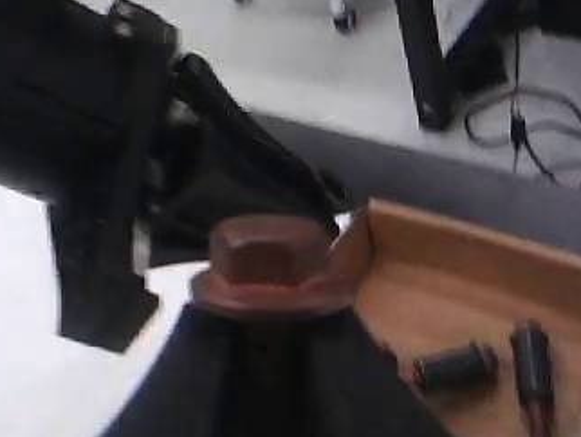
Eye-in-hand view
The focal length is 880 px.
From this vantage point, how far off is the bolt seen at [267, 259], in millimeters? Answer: About 109 mm.
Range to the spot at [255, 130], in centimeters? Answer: About 31.4 cm.
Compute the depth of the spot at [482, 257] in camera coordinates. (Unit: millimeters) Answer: About 520 mm.
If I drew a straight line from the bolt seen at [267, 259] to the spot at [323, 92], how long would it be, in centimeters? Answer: About 179.7 cm.
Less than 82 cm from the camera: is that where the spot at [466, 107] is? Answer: No.
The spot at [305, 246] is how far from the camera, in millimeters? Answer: About 111 mm.
